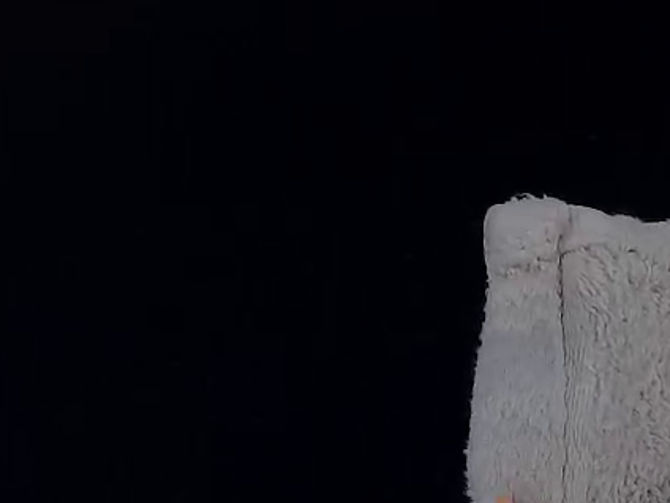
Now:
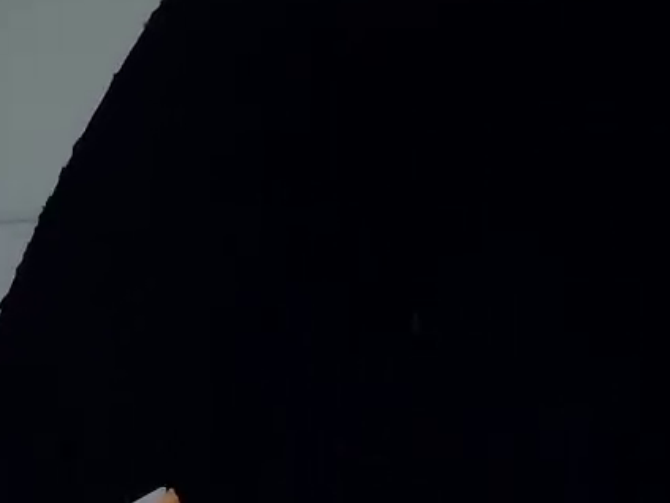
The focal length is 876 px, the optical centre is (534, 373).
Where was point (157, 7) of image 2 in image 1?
out of view
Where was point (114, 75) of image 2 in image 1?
out of view
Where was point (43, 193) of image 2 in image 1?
out of view
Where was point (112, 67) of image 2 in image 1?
out of view
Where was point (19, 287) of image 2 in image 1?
out of view
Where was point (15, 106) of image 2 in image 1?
out of view
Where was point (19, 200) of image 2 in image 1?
out of view
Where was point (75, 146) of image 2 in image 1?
out of view
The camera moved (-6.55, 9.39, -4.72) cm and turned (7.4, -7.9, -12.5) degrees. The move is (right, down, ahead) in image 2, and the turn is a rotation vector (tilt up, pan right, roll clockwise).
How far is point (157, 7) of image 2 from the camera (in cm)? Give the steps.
Same point in image 1: out of view, so can't triangulate
Depth by eye: about 33.2 cm
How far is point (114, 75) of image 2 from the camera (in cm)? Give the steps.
Same point in image 1: out of view, so can't triangulate
Depth by eye: about 31.7 cm
